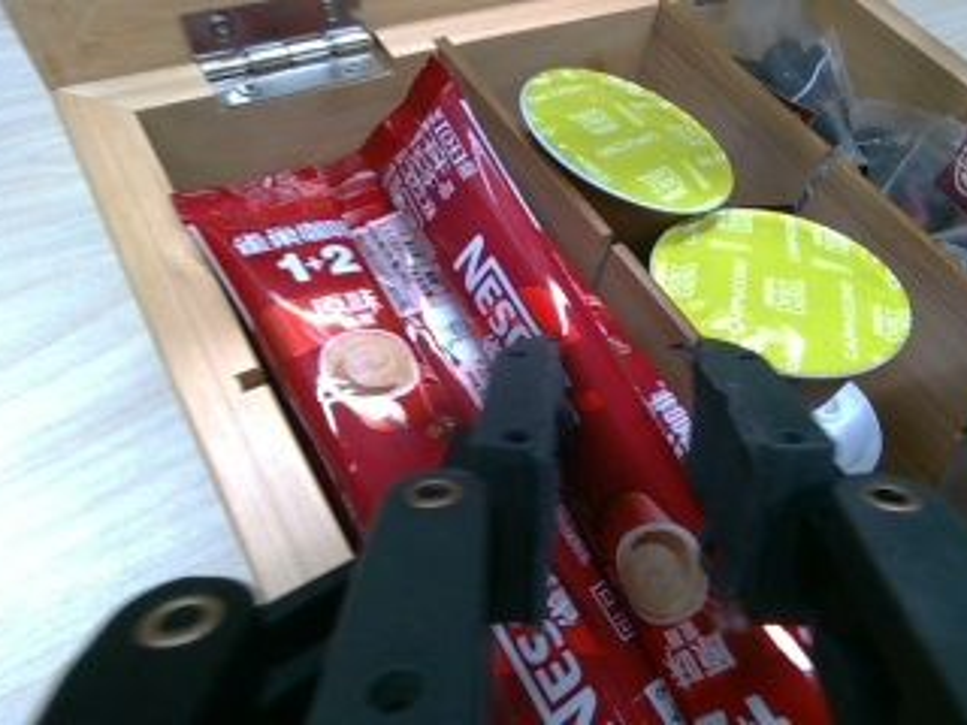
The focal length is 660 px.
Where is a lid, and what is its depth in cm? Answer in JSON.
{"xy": [778, 288], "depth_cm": 13.2}
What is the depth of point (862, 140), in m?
0.20
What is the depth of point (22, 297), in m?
0.18
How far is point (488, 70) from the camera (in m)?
0.17
